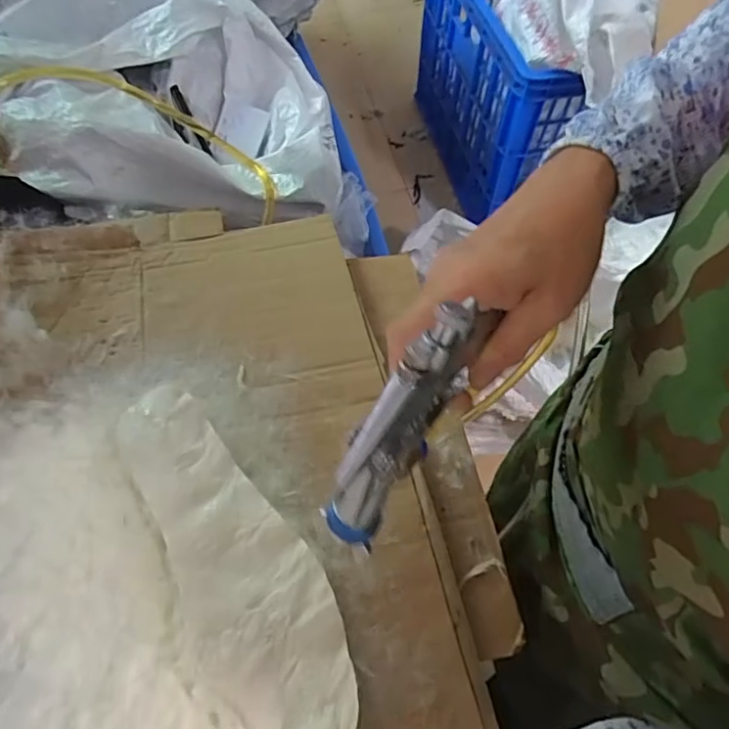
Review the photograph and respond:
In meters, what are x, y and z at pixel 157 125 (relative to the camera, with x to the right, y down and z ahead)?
(-0.236, -0.272, 0.612)

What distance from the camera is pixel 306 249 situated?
54.7 cm

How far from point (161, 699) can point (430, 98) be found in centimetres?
167.3

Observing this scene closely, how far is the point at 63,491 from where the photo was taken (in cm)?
41.4

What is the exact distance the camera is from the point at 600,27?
102.6 cm

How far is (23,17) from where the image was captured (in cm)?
66.5

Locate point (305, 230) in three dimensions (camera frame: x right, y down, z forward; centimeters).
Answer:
(-6.0, -13.6, 55.6)

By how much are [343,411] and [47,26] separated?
656mm

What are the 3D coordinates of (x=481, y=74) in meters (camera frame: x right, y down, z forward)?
(0.274, -0.681, 1.300)

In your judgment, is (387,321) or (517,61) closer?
(387,321)

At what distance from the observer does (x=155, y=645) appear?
365mm

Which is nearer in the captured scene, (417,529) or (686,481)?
(686,481)

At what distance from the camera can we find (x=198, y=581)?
0.377 m

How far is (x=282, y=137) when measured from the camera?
2.332 feet

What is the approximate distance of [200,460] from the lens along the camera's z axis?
16.19 inches

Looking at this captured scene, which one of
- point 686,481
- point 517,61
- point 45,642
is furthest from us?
point 517,61

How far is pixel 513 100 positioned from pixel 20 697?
1.194 meters

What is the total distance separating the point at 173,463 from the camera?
40.8cm

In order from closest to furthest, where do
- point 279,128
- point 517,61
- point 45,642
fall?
point 45,642 < point 279,128 < point 517,61

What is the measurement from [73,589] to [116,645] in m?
0.049

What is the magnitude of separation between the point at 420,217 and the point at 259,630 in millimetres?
1400

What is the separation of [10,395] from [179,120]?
0.392 m

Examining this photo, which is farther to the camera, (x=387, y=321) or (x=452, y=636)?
(x=387, y=321)
